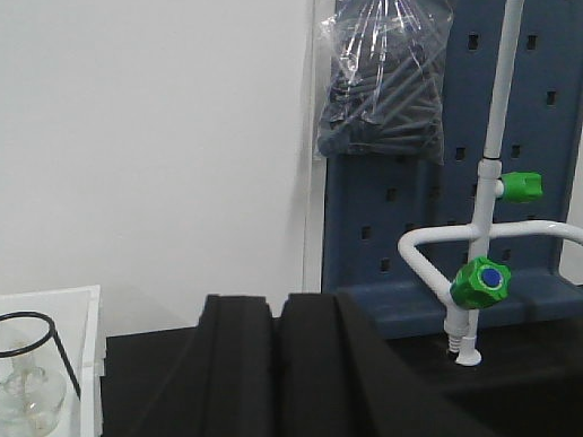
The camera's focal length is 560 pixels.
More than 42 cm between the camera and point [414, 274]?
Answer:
yes
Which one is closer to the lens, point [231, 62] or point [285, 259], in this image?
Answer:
point [231, 62]
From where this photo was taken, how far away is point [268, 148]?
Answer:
78.0 cm
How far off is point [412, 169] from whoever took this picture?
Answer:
81.6 cm
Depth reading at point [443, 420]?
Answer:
7.6 cm
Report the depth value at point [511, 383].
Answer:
75.3 cm
